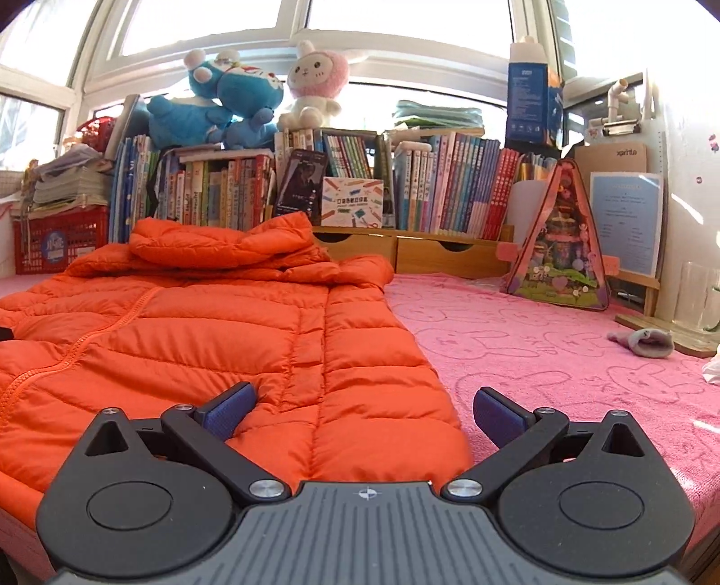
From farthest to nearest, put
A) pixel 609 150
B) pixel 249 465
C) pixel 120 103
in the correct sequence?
1. pixel 120 103
2. pixel 609 150
3. pixel 249 465

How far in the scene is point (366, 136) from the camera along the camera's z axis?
661mm

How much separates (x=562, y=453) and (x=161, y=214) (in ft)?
2.494

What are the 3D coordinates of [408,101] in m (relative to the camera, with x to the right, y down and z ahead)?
(0.096, -0.492, 0.686)

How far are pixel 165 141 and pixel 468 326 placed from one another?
0.698 meters

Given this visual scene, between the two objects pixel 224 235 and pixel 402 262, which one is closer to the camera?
pixel 224 235

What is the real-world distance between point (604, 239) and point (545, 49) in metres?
0.678

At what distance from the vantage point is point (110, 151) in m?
0.512

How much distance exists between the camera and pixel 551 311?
1.450 feet

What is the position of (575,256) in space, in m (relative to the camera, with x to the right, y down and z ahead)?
(0.342, -0.088, 0.477)

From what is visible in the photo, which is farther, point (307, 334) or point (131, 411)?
point (307, 334)

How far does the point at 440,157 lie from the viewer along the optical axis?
0.640 metres

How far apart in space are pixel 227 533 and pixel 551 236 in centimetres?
57.5

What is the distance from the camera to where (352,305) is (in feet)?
0.884

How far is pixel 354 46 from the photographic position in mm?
679

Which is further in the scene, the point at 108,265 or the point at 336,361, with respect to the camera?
the point at 108,265

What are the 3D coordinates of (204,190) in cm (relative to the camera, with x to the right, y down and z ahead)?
(-34.3, -25.0, 61.9)

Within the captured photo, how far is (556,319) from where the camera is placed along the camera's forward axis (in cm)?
40.0

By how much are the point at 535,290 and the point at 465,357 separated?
33.2 cm

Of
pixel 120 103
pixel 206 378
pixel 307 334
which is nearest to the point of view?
pixel 206 378

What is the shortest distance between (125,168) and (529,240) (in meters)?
0.805

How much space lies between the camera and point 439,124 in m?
0.655

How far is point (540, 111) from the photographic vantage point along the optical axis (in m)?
0.580
